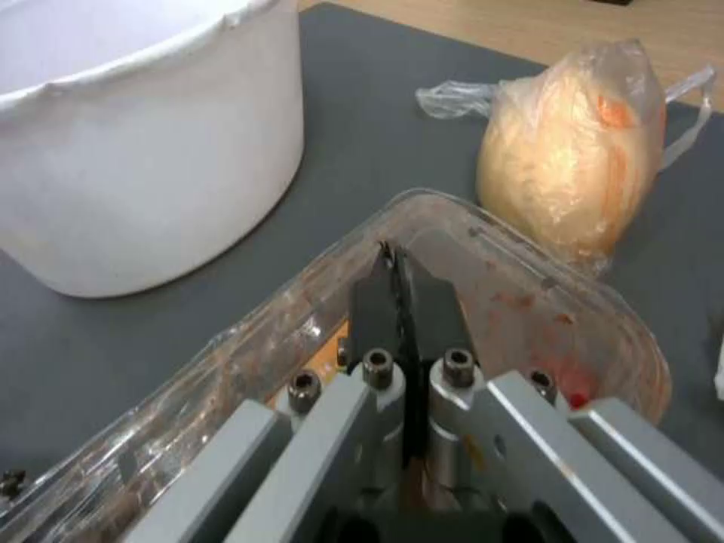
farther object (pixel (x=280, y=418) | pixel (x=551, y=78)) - Pixel (x=551, y=78)
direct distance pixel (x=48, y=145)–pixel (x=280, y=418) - 136 millimetres
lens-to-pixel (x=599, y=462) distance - 61 millimetres
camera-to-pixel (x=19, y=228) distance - 166 millimetres
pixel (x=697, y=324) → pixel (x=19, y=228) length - 292 millimetres
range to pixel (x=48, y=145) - 141 millimetres
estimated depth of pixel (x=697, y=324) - 145 millimetres
